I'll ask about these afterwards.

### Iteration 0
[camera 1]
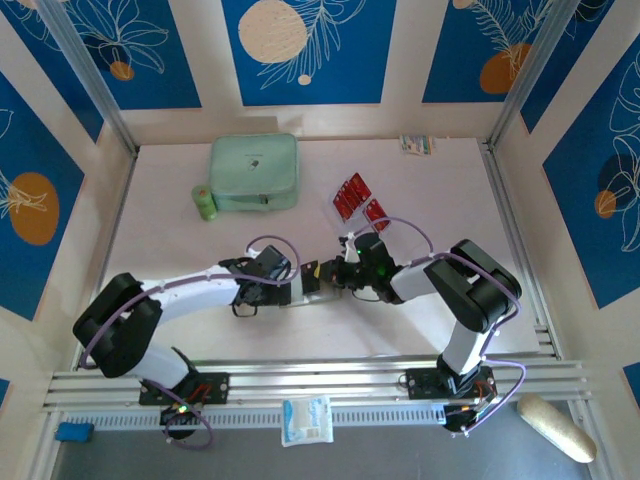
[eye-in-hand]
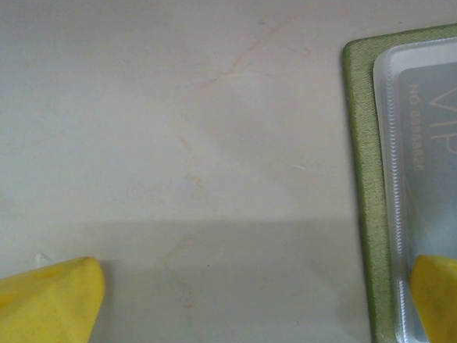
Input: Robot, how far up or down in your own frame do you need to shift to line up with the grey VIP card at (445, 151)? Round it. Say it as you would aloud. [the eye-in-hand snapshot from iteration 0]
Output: up three centimetres

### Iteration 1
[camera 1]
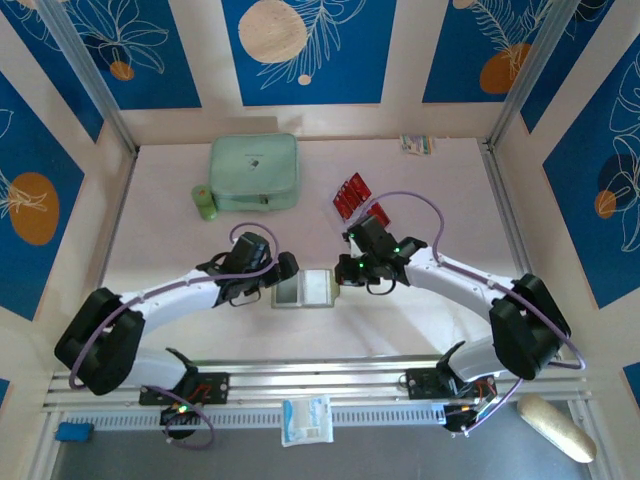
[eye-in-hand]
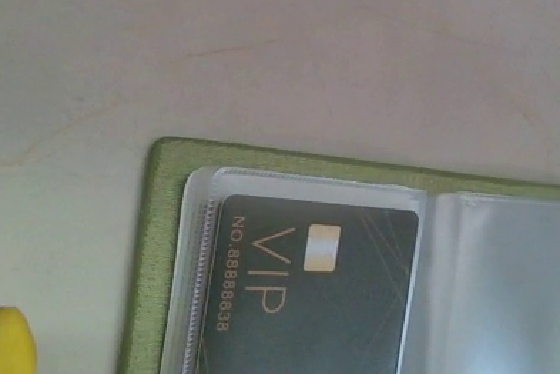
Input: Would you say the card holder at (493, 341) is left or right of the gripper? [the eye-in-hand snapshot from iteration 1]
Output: right
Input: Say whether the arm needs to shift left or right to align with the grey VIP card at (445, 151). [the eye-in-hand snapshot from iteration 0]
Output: right
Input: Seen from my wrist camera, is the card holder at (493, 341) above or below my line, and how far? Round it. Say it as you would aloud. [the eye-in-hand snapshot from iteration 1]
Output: down six centimetres
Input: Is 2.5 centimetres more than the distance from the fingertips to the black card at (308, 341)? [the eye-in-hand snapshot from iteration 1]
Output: no
